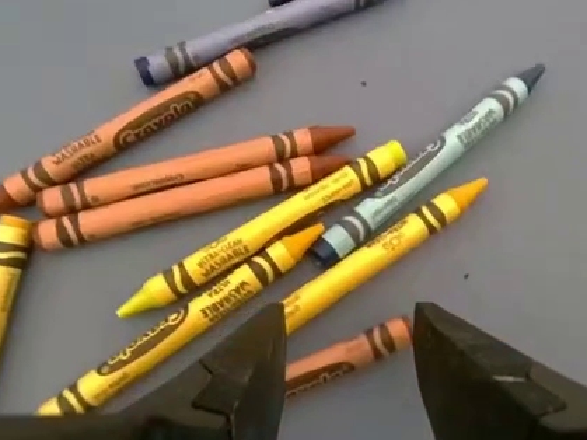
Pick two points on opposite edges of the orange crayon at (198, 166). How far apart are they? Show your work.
True span ≈ 9.2 cm
Opposite edges: (38, 205), (353, 130)
Span in the image = √((353 - 38)² + (205 - 130)²) = 324 px
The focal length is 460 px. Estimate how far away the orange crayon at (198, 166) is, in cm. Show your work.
Distance = focal length · true span / span in the image = 460 · 9.2 / 324 = 13.1 cm
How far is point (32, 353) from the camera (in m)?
0.124
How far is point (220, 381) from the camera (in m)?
0.067
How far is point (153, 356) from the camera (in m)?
0.120
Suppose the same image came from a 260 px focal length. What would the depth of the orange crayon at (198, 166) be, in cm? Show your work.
Distance = focal length · true span / span in the image = 260 · 9.2 / 324 = 7.4 cm
